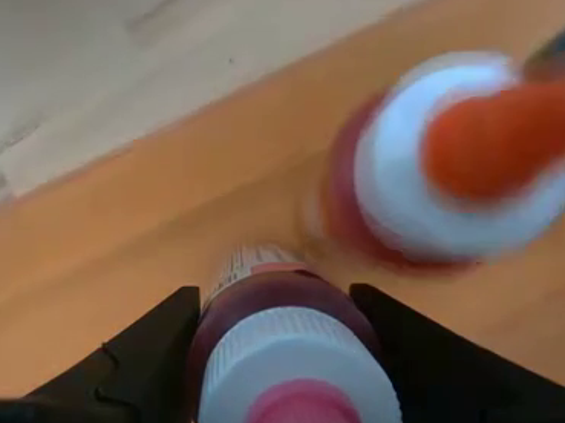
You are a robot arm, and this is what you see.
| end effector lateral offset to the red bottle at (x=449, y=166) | 2 cm right |
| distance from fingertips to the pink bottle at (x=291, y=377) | 5 cm |
